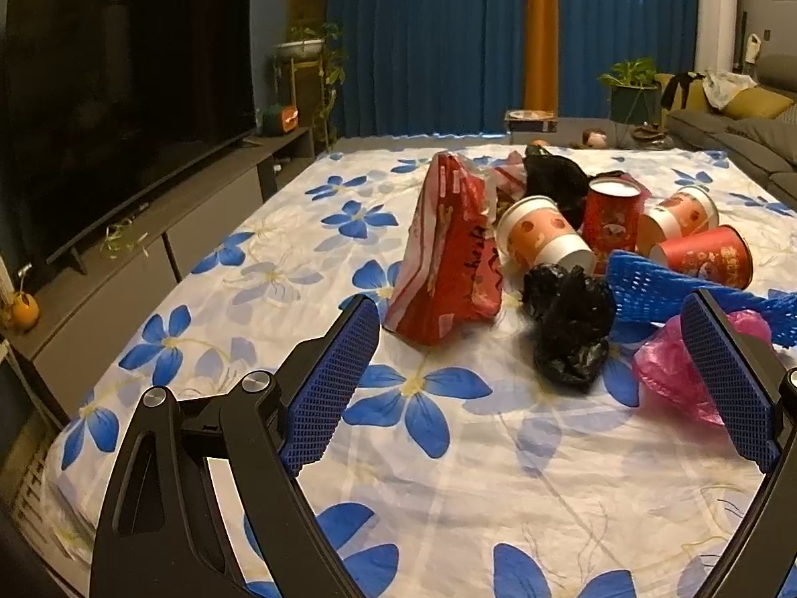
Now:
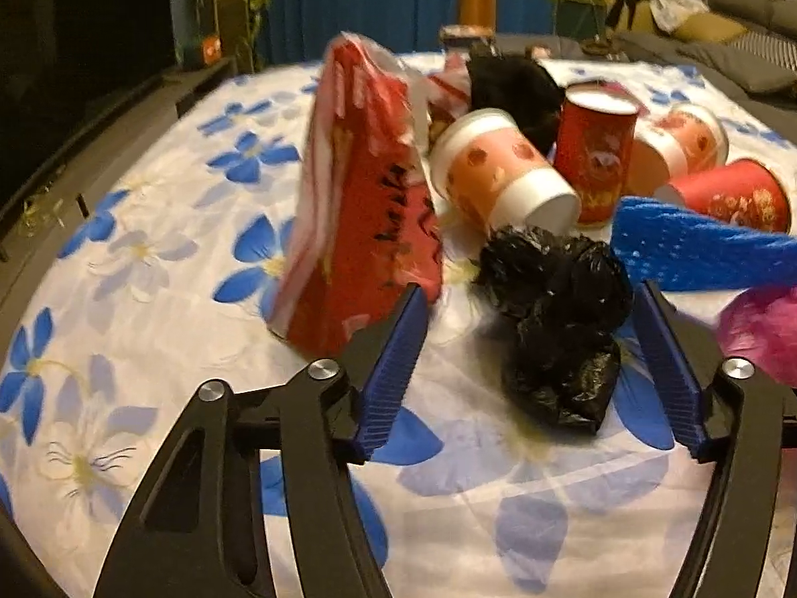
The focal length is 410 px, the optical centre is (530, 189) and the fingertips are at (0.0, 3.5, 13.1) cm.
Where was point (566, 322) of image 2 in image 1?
[571, 319]
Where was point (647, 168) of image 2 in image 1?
[650, 234]
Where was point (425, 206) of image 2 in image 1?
[493, 253]
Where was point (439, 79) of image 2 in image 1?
[503, 171]
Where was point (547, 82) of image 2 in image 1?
[580, 175]
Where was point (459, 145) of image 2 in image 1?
[516, 218]
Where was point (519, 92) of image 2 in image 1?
[560, 182]
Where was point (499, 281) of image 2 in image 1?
[535, 297]
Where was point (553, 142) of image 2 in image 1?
[582, 217]
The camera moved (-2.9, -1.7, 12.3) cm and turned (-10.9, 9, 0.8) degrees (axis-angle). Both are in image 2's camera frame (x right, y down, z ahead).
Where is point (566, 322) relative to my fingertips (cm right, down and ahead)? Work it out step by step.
Match in image 1: (571, 319)
Lens distortion: small
With the camera's turn undone = (571, 319) rotated by (10.9, -9, -0.8) degrees = (507, 237)
Disparity in y = 237 - 322 = -85 px
Pixels from centre = 237 - 189 = 48 px
Depth = (focal length * move down - pixels from centre * move ahead) / disparity = (410 * (-1.7) - 48 * 12.3) / (-85) = (-697 - 590.4) / (-85) = -1287.4 / (-85) = 15.1 cm
Right of the camera ~ 1.4 cm
Down from the camera ~ 5.1 cm
From the fingertips = (right, down, depth) - fingertips = (1.4, 5.1, 15.1) - (0.0, 3.5, 13.1) = (1.4, 1.6, 2.0) cm
Would the fingertips close on that exact spot? no
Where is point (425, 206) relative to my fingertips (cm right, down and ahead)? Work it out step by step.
Match in image 1: (493, 253)
Lens distortion: small
With the camera's turn undone = (493, 253) rotated by (10.9, -9, -0.8) degrees = (428, 176)
Disparity in y = 176 - 206 = -30 px
Pixels from centre = 176 - 189 = -13 px
Depth = (focal length * move down - pixels from centre * move ahead) / disparity = (410 * (-1.7) - (-13) * 12.3) / (-30) = (-697 - (-159.9)) / (-30) = -537.1 / (-30) = 17.9 cm
Right of the camera = (x - centre x) * depth / focal length = (425 - 530) * 17.9 / 410 = -4.6 cm
Down from the camera = (y - centre y) * depth / focal length = (206 - 189) * 17.9 / 410 = 0.7 cm
From the fingertips = (right, down, depth) - fingertips = (-4.6, 0.7, 17.9) - (0.0, 3.5, 13.1) = (-4.6, -2.8, 4.8) cm
Would the fingertips close on that exact spot? no
